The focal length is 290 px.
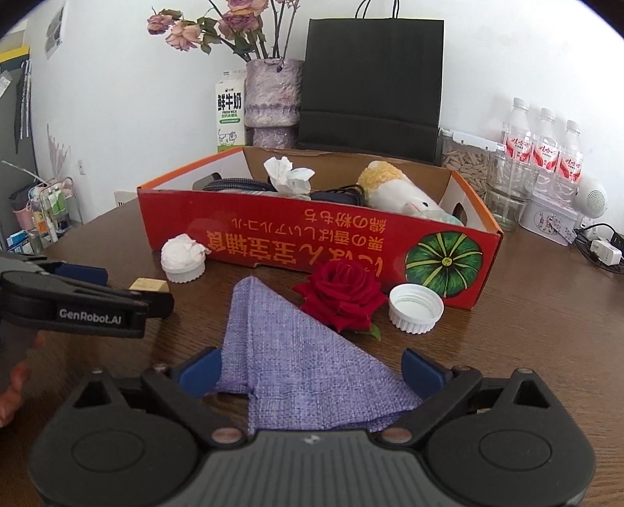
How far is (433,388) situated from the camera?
0.099 m

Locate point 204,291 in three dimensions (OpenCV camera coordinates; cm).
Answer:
(-8.8, 0.8, 22.6)

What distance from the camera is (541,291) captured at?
0.243 meters

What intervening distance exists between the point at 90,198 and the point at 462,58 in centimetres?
170.3

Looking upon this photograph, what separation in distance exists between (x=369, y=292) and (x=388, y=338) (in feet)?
0.116

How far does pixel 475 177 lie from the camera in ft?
1.351

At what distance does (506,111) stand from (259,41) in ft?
1.663

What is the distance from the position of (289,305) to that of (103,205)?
4.812ft

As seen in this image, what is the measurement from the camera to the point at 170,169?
2.778 ft

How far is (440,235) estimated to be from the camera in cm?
18.7

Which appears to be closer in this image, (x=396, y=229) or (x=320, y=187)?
(x=396, y=229)

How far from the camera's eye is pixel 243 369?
0.505ft

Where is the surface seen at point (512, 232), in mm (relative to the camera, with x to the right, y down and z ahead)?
(314, -78, 374)

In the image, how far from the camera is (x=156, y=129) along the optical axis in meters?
0.780

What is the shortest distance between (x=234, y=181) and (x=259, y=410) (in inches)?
9.59

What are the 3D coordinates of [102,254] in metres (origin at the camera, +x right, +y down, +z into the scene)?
(-0.251, -0.033, 0.279)

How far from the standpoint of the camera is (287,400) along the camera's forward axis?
0.133m

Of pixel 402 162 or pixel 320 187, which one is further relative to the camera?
pixel 320 187

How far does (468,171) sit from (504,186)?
76mm

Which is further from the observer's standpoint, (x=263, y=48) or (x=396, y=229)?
(x=263, y=48)

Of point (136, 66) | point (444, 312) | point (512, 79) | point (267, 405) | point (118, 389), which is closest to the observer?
point (118, 389)

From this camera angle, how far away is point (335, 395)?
134mm

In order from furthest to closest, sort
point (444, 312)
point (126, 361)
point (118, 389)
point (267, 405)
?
point (444, 312) → point (126, 361) → point (267, 405) → point (118, 389)
